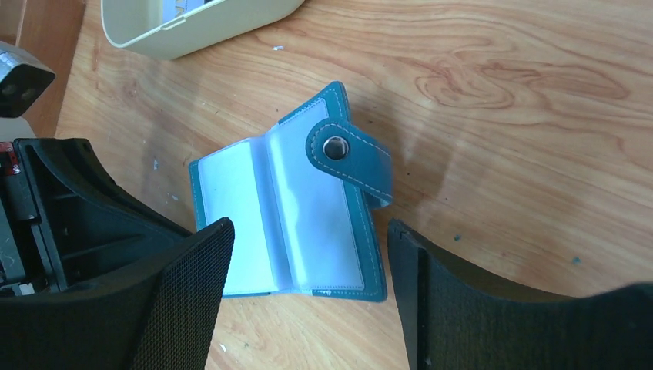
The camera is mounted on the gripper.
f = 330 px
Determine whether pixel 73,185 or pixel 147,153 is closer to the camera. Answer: pixel 73,185
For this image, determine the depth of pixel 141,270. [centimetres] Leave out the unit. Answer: 8.6
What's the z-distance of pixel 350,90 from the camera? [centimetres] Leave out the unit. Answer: 18.9
